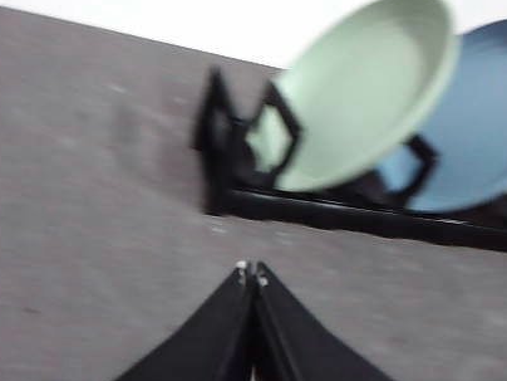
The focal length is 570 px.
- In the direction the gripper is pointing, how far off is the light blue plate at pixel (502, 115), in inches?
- 13.9 in.
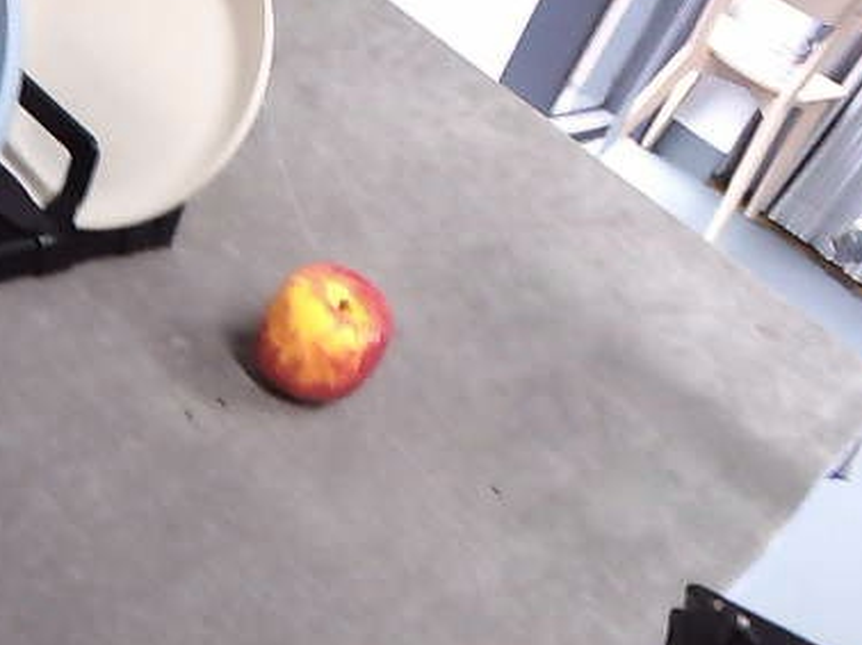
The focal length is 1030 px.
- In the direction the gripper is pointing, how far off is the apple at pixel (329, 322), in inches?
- 16.2 in.
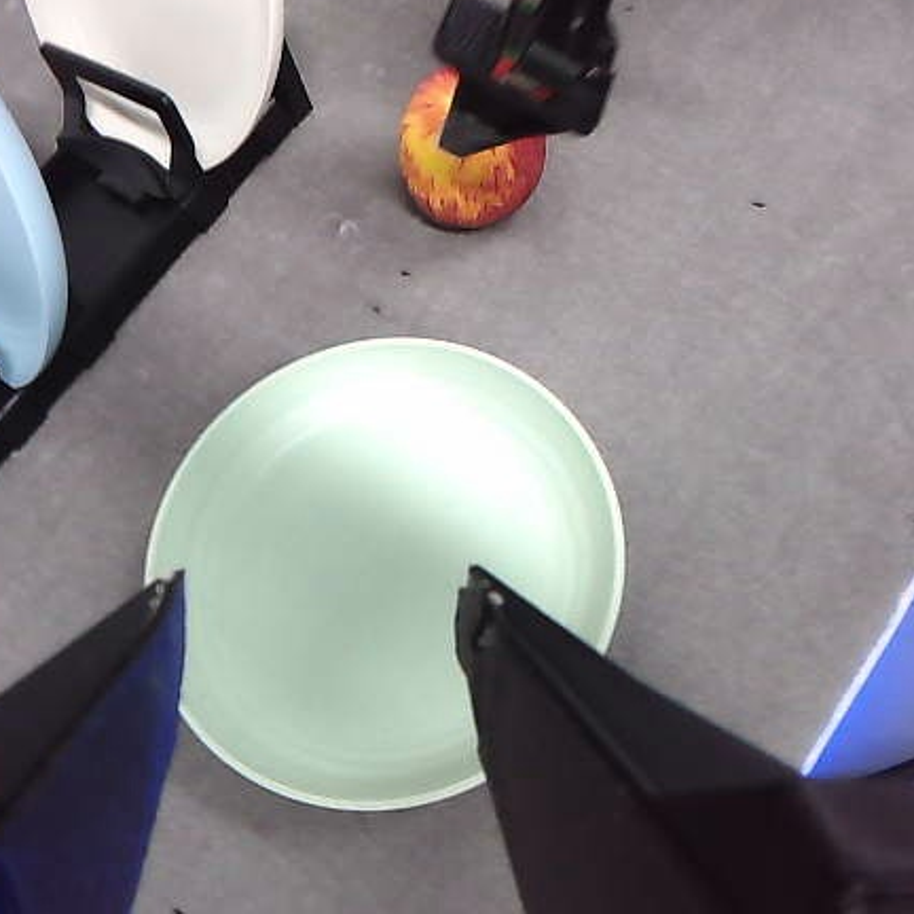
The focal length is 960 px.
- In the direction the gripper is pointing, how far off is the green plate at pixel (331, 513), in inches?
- 10.8 in.
